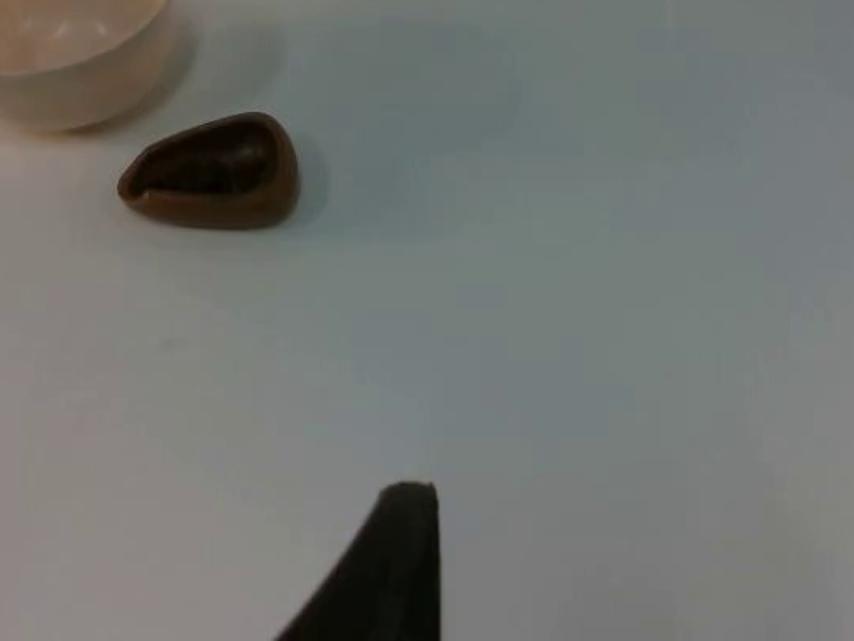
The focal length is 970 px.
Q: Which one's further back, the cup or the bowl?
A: the bowl
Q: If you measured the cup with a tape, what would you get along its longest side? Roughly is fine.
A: 9 cm
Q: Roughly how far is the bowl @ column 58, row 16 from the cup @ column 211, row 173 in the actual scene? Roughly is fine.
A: 19 cm
